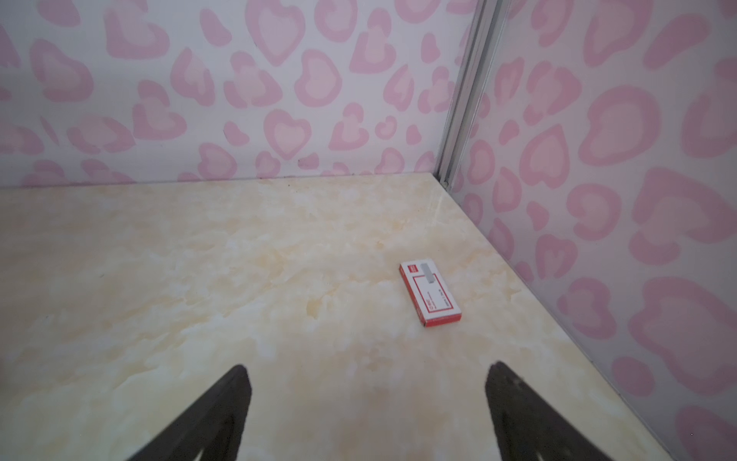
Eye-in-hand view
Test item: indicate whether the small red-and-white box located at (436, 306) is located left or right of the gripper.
Right
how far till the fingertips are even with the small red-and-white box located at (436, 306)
133 millimetres
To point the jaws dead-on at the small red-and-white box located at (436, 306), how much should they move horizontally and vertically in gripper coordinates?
67 millimetres to the right / 86 millimetres down
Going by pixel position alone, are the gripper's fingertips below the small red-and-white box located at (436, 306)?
Yes
